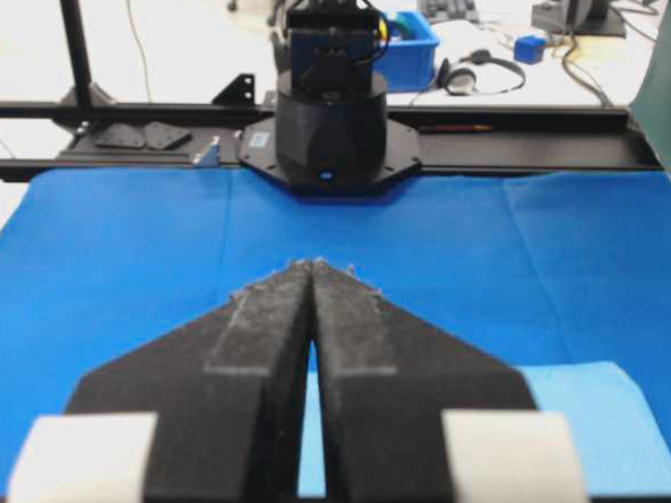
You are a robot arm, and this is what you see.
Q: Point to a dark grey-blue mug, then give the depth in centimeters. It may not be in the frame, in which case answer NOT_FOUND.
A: NOT_FOUND
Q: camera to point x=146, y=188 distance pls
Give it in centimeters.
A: approximately 67.6 cm
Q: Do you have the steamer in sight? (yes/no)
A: no
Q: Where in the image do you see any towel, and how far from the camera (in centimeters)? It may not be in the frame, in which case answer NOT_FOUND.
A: x=595, y=423, 44.1 cm
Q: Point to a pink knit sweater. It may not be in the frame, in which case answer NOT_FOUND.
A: NOT_FOUND
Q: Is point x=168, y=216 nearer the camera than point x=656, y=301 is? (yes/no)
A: no
